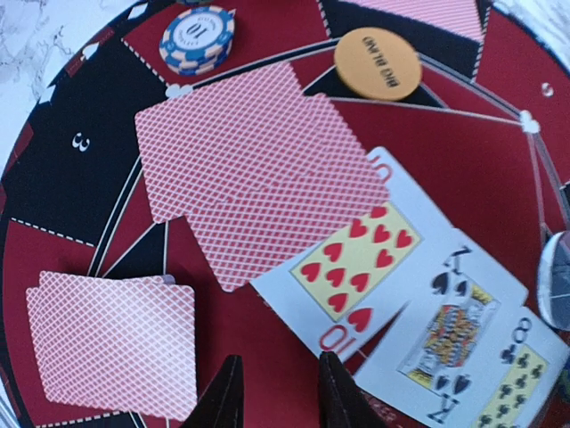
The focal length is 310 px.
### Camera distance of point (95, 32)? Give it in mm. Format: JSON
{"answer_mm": 168}

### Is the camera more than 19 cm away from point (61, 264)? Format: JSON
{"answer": false}

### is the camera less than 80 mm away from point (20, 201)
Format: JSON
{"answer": false}

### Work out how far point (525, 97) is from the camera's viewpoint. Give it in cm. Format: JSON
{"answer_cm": 14.4}

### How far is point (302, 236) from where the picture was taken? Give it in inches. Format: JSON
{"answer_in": 5.3}

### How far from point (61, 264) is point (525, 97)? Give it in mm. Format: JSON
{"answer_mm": 297}

